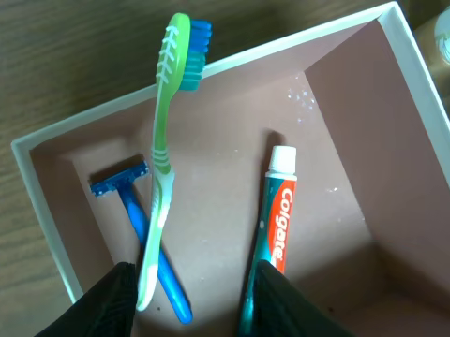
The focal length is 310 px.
**from the fingertips, is the blue razor under 54 mm away
Answer in JSON.**
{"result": false}

**from the fingertips, is the toothpaste tube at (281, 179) under 260 mm away
Answer in JSON.**
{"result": true}

